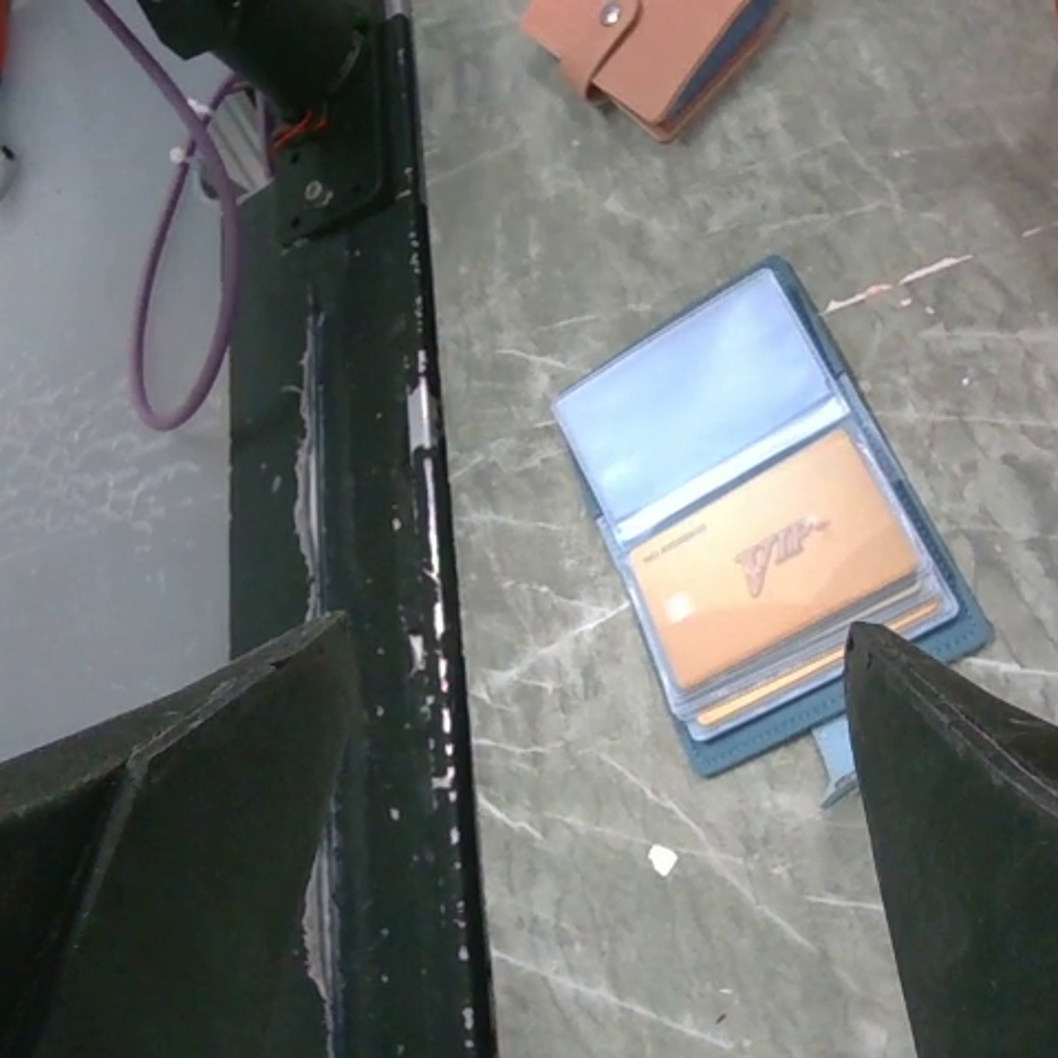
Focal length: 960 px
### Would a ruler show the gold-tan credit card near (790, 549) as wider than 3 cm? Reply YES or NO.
YES.

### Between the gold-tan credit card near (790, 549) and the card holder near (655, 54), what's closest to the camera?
gold-tan credit card

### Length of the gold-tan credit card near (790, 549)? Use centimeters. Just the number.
8.7

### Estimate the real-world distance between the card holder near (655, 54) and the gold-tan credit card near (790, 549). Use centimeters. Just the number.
21.3

